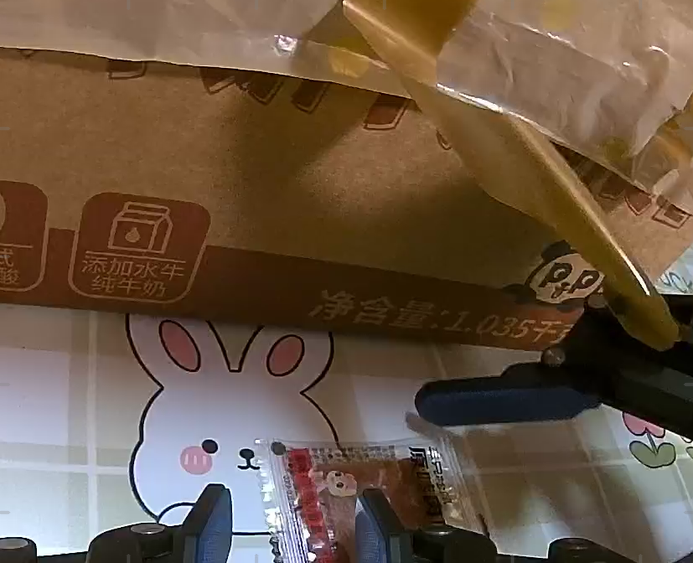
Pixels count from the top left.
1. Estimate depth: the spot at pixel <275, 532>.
Roughly 165 mm
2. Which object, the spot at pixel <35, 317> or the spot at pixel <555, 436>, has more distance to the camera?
The spot at pixel <555, 436>
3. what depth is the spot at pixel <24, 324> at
Roughly 173 mm
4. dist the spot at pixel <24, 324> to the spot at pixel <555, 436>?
Roughly 205 mm
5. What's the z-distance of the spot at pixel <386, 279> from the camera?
Roughly 205 mm
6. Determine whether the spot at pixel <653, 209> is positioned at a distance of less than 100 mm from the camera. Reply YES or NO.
NO
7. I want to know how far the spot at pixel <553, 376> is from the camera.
Roughly 187 mm
